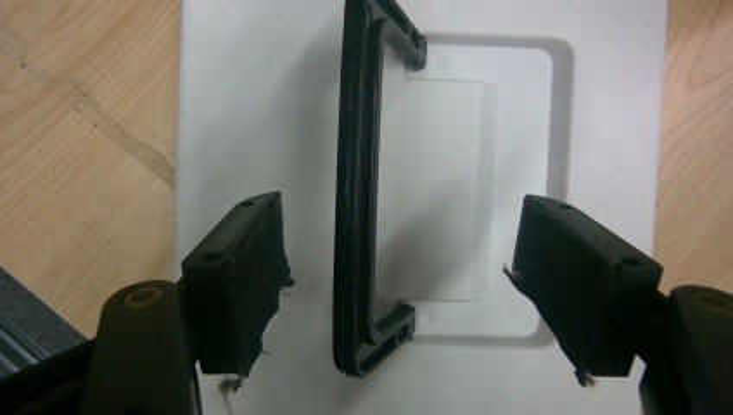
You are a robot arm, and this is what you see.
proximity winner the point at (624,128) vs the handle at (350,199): The handle at (350,199).
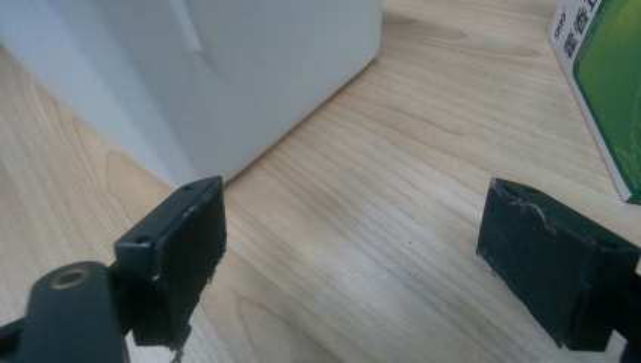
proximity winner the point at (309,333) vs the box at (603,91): The point at (309,333).
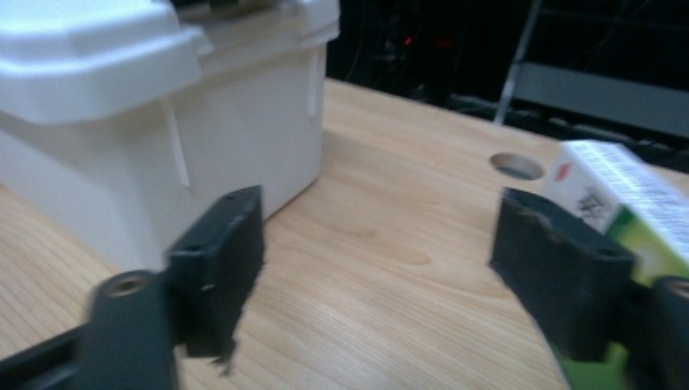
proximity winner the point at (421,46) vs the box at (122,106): The box at (122,106).
